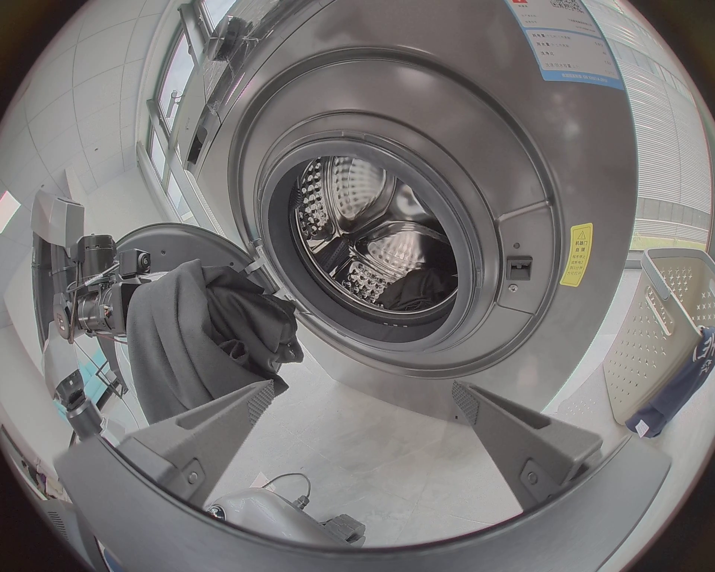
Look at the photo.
Prompt: Out of the surface at (380, 437) and the surface at (530, 233), which is closer in?
A) the surface at (380, 437)
B) the surface at (530, 233)
Response: B)

Prompt: Out of the surface at (333, 321) and the surface at (283, 163), which is closer in?
A) the surface at (333, 321)
B) the surface at (283, 163)
Response: B)

Prompt: Out of the surface at (319, 288) and the surface at (301, 445), which is closer in?
A) the surface at (301, 445)
B) the surface at (319, 288)
Response: B)

Prompt: Using depth, how far is the surface at (530, 233) from the surface at (333, 321)?
A) 27.5 inches
B) 57.9 inches
C) 13.1 inches
D) 6.2 inches
Response: C)

Prompt: depth from camera for the surface at (470, 153)
A) 11.7 inches
B) 2.5 inches
C) 4.2 inches
D) 7.0 inches
Response: C)

